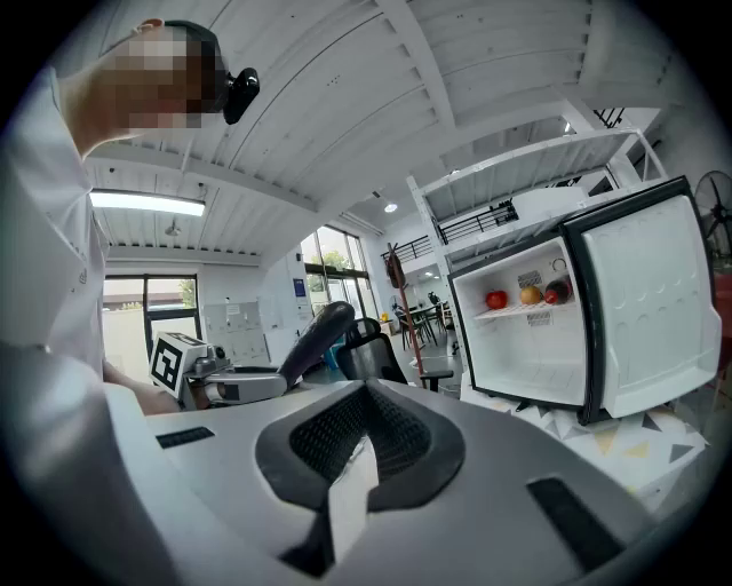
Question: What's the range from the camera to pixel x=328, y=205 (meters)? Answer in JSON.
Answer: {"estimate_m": 2.19}

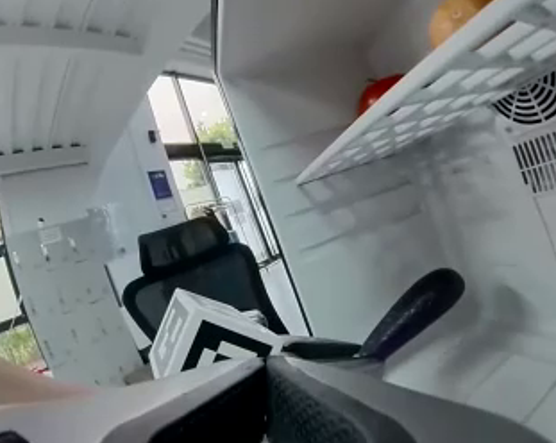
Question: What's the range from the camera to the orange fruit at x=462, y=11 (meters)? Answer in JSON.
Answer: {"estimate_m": 0.11}

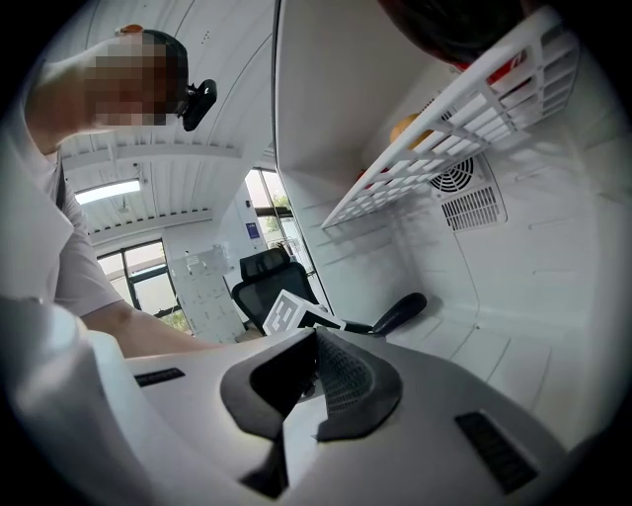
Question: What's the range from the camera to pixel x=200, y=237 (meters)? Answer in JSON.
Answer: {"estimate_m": 2.67}

